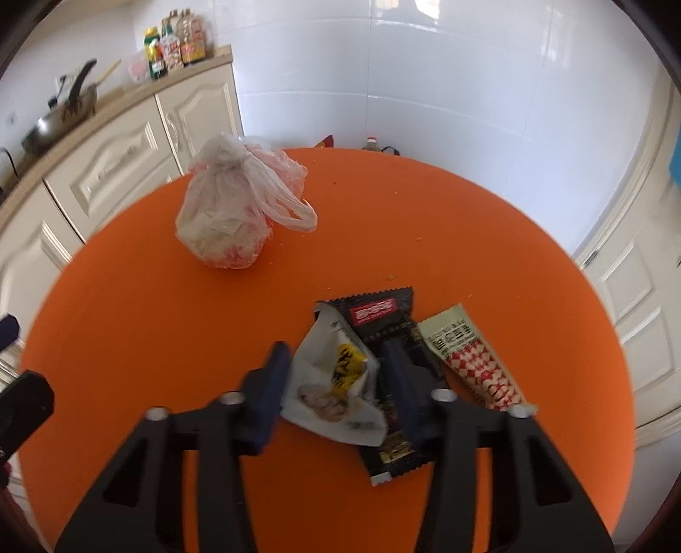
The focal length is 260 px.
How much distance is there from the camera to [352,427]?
0.333ft

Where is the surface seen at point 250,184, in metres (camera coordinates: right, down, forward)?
(-0.047, -0.054, 0.135)

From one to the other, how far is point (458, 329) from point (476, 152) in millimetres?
984

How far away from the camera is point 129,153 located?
0.498 meters

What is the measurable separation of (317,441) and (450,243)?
0.153m

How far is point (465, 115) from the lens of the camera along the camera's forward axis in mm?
716

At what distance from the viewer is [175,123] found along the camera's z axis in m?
0.621

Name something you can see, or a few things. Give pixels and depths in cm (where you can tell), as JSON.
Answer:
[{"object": "white door", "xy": [630, 298]}, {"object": "round orange table", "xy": [170, 323], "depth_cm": 13.8}]

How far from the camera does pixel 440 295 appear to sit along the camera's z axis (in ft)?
0.495

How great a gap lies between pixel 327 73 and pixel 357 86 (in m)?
0.120

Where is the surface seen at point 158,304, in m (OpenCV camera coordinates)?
(-0.116, 0.016, 0.145)

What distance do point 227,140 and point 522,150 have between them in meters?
1.065

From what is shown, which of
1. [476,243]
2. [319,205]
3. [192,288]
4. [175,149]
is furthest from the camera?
[175,149]

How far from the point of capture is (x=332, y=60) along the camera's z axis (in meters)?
0.678

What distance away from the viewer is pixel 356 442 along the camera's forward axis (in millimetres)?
98

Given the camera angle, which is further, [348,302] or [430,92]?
[430,92]

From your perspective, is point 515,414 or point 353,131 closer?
point 515,414

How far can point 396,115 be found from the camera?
2.634 ft
